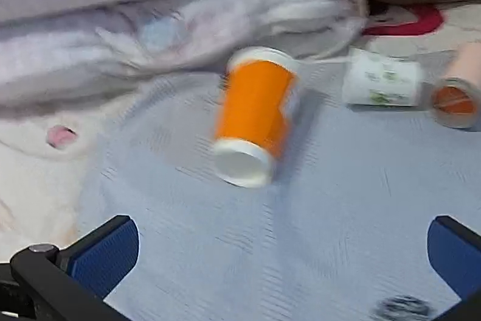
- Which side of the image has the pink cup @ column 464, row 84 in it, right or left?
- Right
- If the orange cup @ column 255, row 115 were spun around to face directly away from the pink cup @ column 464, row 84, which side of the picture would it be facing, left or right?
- Left
